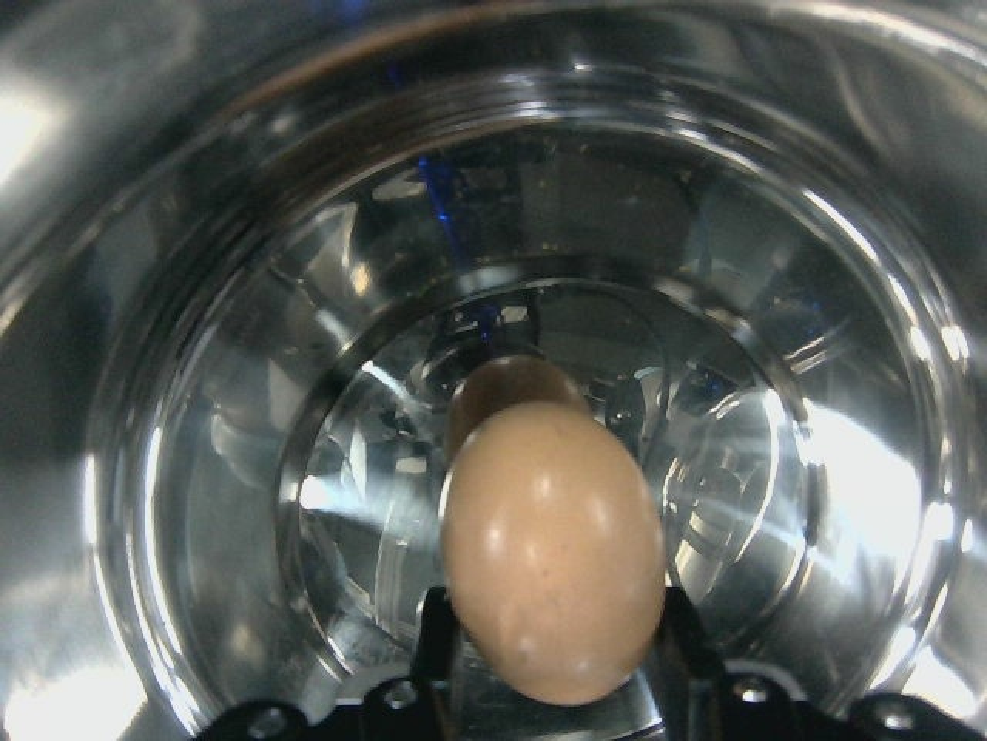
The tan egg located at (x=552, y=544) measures 4.2 cm across.
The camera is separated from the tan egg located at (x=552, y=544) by 12.8 cm.
